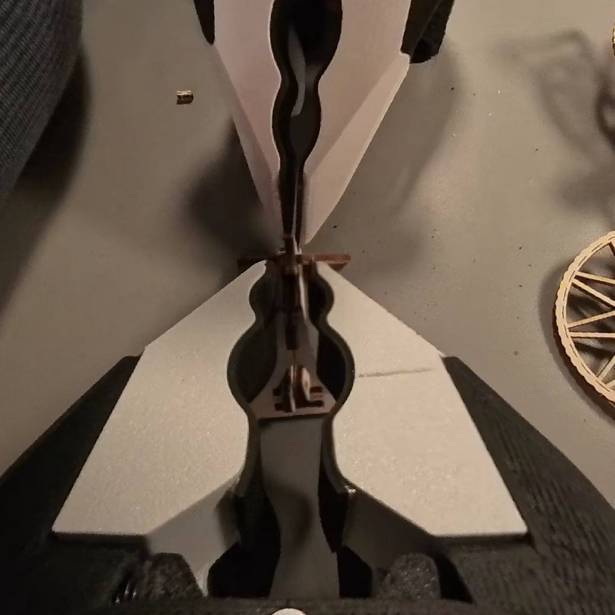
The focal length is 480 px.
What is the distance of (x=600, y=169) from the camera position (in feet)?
0.609

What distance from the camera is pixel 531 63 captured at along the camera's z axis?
0.208 metres

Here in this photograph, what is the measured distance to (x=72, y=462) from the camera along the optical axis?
7.3 centimetres

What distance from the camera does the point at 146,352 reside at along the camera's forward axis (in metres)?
0.096

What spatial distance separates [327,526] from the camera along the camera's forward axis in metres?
0.137

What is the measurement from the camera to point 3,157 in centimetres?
15.5

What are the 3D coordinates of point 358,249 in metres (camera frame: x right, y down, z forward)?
(0.017, -0.022, 0.175)

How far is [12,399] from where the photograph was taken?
6.14 inches

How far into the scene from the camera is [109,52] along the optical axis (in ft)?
0.719

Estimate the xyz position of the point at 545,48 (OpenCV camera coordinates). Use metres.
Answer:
(0.102, -0.114, 0.211)

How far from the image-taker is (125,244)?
17.8 cm
